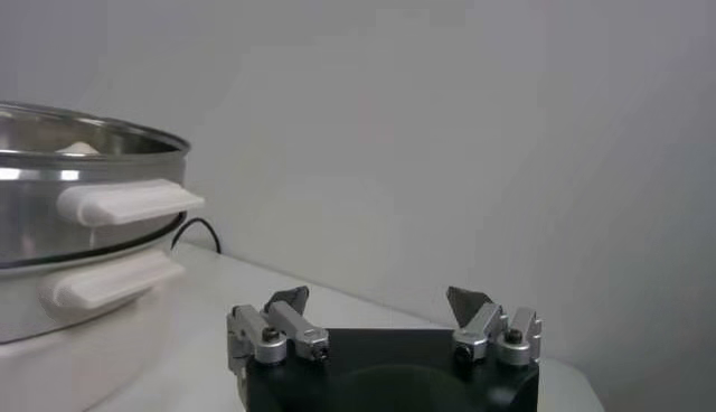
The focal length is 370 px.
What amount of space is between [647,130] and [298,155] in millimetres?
484

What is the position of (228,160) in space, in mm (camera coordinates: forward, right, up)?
(634, -231, 81)

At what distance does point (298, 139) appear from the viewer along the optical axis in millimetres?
597

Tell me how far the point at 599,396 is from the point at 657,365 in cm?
8.8

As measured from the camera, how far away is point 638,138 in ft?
1.50

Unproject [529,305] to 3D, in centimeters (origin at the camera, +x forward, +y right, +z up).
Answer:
(53.1, 24.4, -14.2)

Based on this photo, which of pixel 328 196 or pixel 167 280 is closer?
pixel 167 280

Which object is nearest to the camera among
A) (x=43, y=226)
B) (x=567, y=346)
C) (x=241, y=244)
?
(x=43, y=226)

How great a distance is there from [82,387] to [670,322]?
26.12 inches

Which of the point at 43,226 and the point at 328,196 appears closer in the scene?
the point at 43,226

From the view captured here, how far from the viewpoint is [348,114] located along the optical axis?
22.38 inches

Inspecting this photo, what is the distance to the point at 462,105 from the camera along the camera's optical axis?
1.679 feet

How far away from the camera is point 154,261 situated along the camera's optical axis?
29.8 centimetres

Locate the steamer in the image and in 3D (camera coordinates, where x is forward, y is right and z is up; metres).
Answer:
(66, 225), at (0.240, -0.195, -0.012)

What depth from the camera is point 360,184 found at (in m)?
0.57

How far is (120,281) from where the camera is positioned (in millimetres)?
261

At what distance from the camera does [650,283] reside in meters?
0.48

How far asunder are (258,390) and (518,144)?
1.547ft
